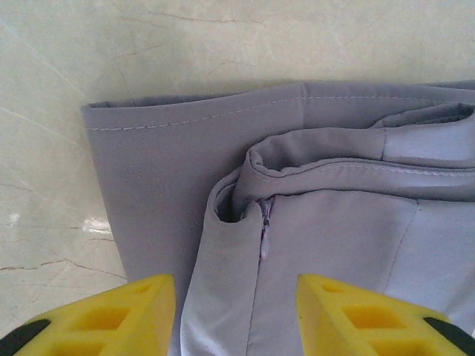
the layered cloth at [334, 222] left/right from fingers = 4.8 centimetres right
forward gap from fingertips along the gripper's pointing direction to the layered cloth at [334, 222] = 4.7 centimetres
